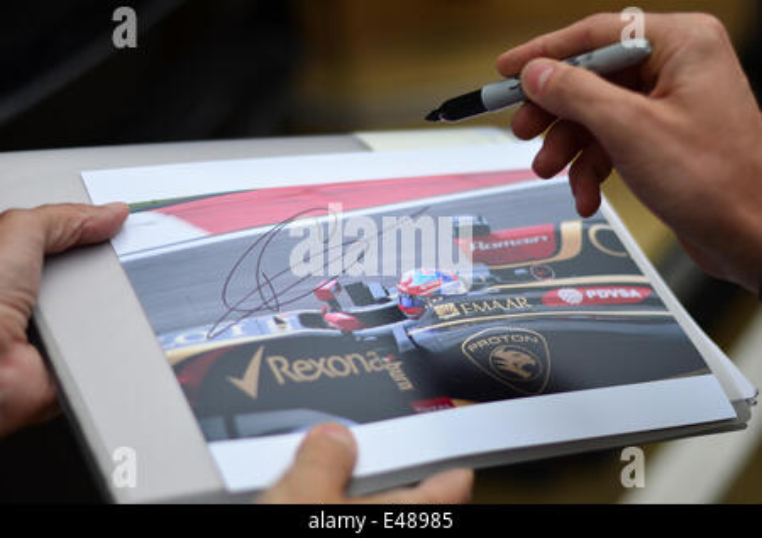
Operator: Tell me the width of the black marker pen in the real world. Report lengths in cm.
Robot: 1.2
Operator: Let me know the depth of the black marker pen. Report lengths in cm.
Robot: 60.8
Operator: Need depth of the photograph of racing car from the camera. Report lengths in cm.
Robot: 58.4
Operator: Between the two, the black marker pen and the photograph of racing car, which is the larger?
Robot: photograph of racing car
